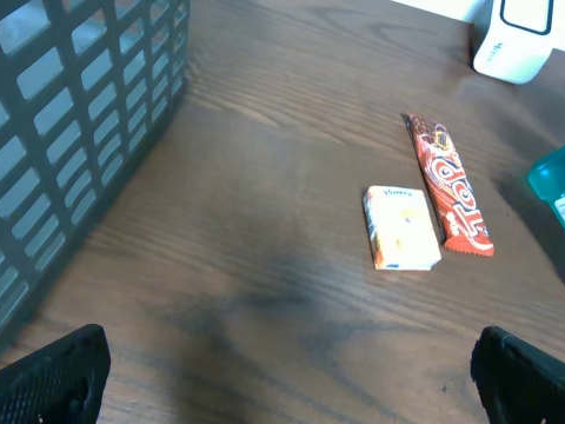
1. In a straight line, how far is the small box at pixel (399,224) from the fingertips (cm)? Number only.
26.0
